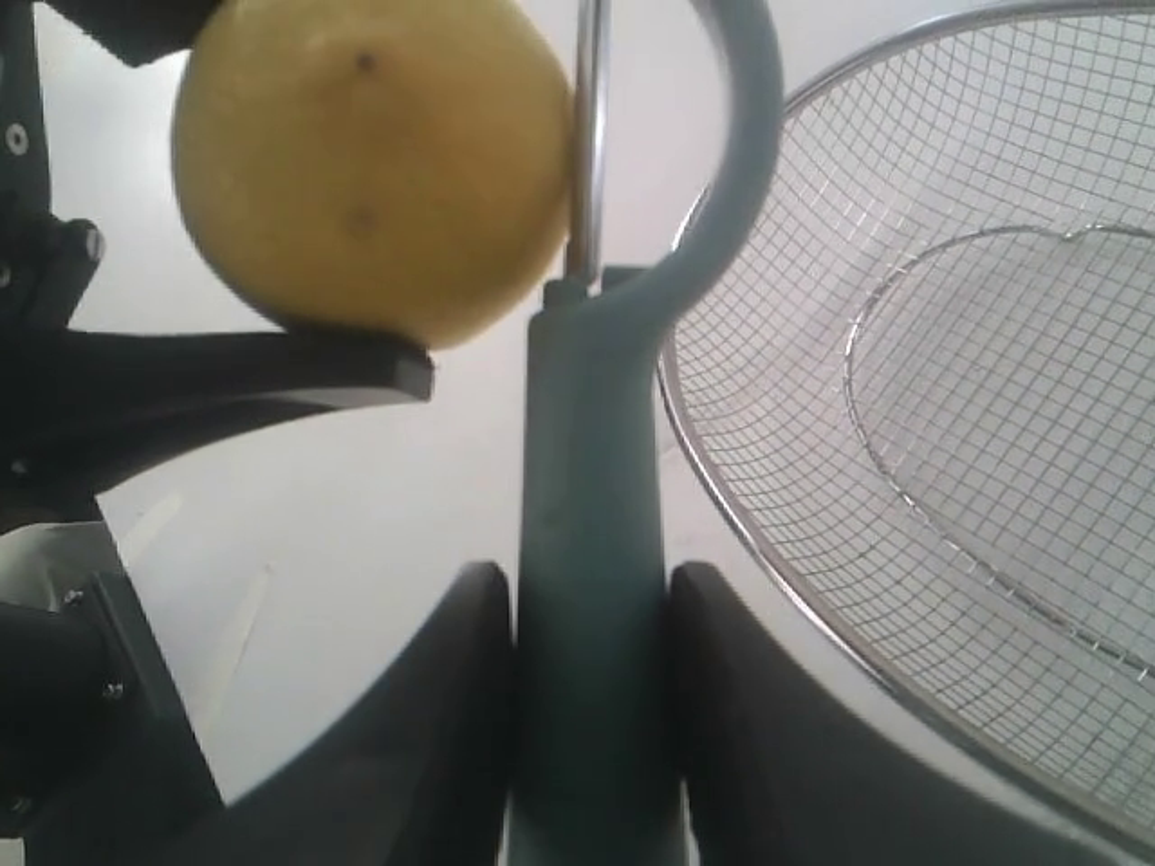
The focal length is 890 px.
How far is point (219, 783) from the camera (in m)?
0.400
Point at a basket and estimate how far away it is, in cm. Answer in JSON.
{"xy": [939, 453], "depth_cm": 30.1}
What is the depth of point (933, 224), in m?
0.333
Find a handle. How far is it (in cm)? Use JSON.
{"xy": [594, 598], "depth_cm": 9.9}
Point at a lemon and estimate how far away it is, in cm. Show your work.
Position in the image: (370, 163)
Edges: (174, 175), (569, 175)
Apparent span = 569 - 174 = 395 px
Actual span ~ 5.3 cm
Depth = focal length * actual span / apparent span = 890 * 5.3 / 395 = 11.9 cm
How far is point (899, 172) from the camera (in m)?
0.341
